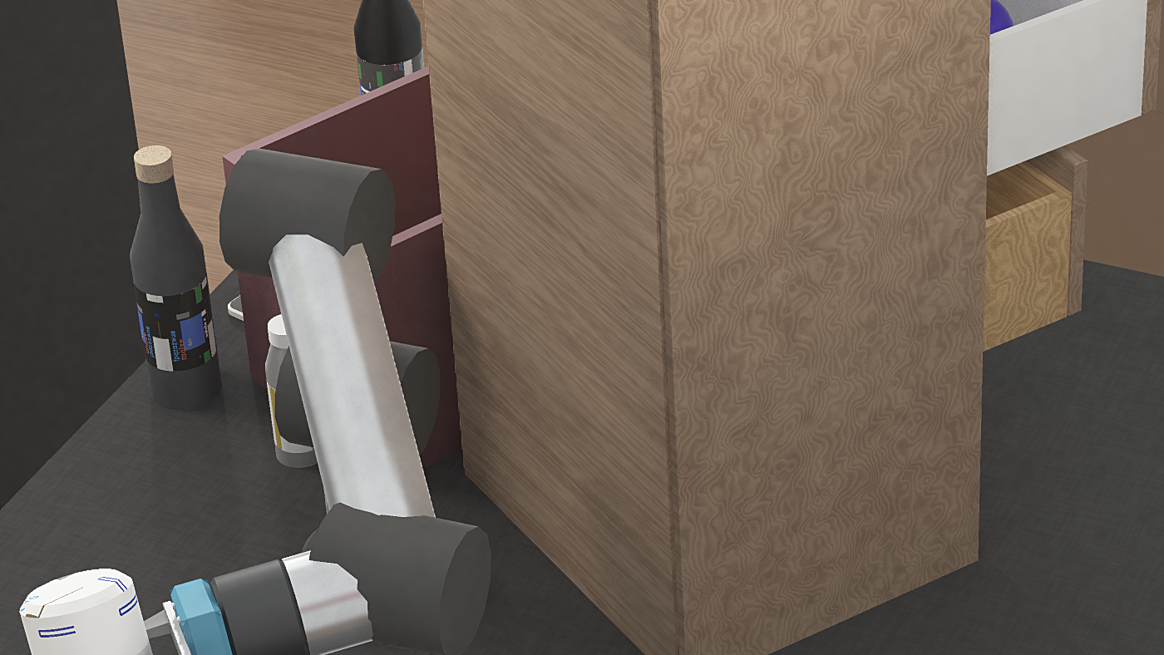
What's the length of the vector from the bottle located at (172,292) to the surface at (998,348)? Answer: Best guess: 0.69 m.
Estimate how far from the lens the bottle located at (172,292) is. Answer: Approximately 2.73 m.
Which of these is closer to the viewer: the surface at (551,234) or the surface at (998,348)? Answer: The surface at (551,234) is the nearer one.
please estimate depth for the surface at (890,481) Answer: It's about 2.49 m away.
